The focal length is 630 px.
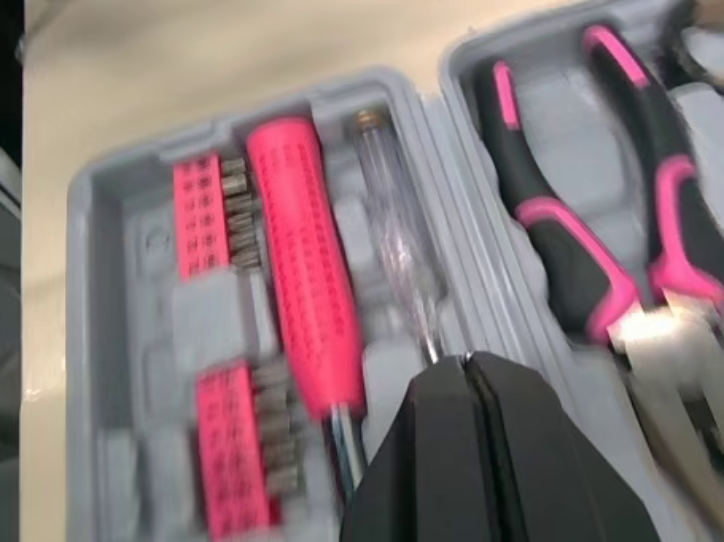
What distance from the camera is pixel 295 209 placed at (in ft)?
0.64

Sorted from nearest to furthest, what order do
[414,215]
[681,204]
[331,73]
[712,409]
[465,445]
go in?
[465,445], [712,409], [681,204], [414,215], [331,73]

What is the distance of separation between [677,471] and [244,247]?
0.14m

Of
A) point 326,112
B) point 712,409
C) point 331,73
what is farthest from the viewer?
point 331,73

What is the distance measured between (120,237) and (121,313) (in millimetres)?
29

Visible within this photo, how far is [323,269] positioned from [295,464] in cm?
5.5

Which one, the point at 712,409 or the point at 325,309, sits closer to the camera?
the point at 712,409

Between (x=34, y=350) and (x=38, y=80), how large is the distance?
0.430 feet

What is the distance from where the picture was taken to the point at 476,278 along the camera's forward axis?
0.560 ft

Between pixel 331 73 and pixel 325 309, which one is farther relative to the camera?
pixel 331 73

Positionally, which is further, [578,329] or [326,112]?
[326,112]

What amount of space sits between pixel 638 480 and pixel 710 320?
0.146 ft

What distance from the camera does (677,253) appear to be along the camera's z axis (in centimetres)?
15.6

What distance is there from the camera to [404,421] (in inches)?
2.94

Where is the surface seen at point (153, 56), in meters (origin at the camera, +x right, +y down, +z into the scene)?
(-0.086, -0.088, 0.272)

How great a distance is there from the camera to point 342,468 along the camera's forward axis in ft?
0.52

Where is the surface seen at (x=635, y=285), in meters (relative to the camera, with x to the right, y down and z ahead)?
(0.071, 0.004, 0.158)

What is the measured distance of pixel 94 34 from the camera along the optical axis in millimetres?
289

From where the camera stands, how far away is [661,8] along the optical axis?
203 millimetres

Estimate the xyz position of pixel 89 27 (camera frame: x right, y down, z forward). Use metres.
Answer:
(-0.119, -0.107, 0.292)

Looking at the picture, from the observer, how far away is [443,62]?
0.682 ft

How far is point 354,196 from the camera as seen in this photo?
0.20 meters

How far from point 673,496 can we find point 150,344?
153 millimetres
